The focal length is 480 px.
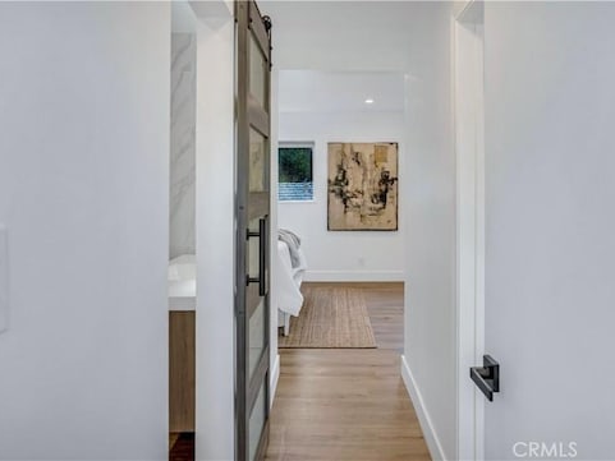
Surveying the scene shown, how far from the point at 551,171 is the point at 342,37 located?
2.86 meters

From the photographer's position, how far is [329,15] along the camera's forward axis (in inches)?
123

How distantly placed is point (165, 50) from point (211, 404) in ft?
4.62

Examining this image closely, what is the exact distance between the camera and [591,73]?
69 centimetres

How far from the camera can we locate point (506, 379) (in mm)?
965

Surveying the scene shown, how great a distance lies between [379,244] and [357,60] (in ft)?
14.6

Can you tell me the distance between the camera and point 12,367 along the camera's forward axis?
652 millimetres

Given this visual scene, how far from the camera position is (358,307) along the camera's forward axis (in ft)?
19.3

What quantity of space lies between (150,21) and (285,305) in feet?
11.6

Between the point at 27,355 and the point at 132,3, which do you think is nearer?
the point at 27,355

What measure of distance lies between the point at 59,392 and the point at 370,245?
6927 millimetres

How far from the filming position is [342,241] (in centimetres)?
758

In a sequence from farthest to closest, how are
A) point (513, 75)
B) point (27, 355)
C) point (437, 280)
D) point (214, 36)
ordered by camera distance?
1. point (437, 280)
2. point (214, 36)
3. point (513, 75)
4. point (27, 355)

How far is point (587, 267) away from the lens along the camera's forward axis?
0.69 meters

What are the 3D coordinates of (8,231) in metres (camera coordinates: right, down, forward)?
(-0.38, 0.00, 0.64)

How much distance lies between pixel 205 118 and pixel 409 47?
6.03 ft

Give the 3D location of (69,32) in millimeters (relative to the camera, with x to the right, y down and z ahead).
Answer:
(-360, -301, 756)

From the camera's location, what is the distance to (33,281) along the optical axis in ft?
2.26

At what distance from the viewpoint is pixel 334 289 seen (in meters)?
7.10

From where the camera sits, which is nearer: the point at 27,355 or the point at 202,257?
the point at 27,355

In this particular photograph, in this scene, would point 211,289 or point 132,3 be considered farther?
point 211,289

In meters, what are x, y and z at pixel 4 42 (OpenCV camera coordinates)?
(-0.38, -0.24, 0.63)

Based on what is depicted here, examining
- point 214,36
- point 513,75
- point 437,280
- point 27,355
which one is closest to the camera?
point 27,355
